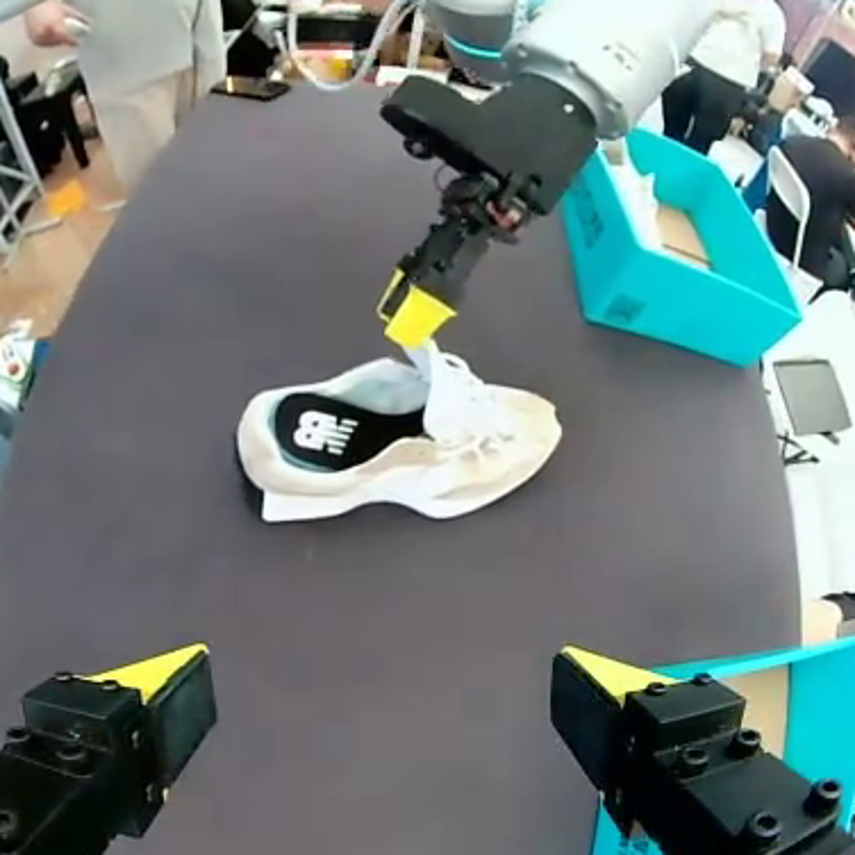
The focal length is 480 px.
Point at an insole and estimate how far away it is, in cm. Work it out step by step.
Position in the image: (330, 435)
Endpoints: (340, 469), (350, 406)
Apparent size = sqrt((350 - 340)**2 + (469 - 406)**2) = 64 px
Physical size ~ 5.2 cm
Distance from the camera = focal length * physical size / apparent size = 480 * 5.2 / 64 = 39.0 cm
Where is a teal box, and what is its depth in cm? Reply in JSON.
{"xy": [728, 310], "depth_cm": 45.7}
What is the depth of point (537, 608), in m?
0.417
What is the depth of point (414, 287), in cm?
26.4
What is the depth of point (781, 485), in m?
0.501
